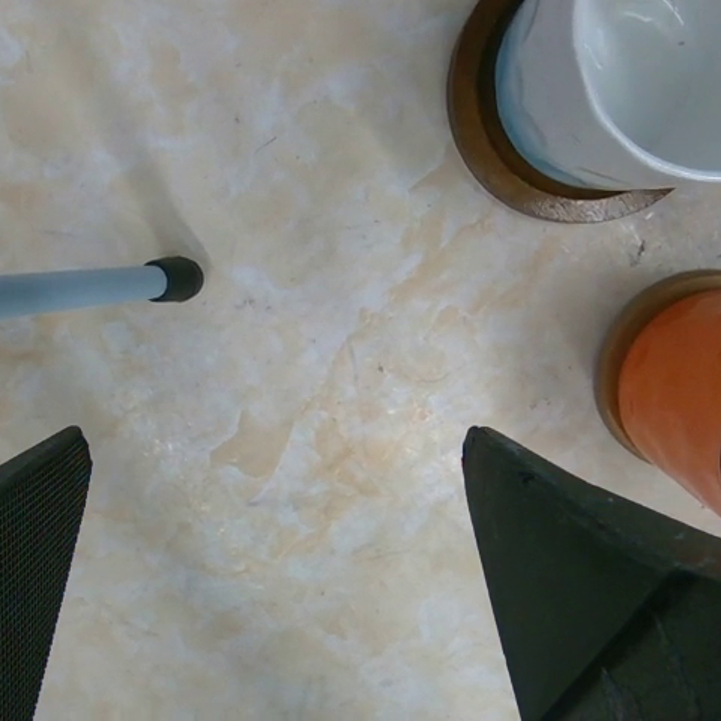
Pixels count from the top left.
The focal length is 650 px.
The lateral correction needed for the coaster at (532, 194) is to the right.
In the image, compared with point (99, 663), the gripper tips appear higher.
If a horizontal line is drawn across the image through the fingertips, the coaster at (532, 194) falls above it.
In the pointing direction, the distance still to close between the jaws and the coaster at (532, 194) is 14 cm.
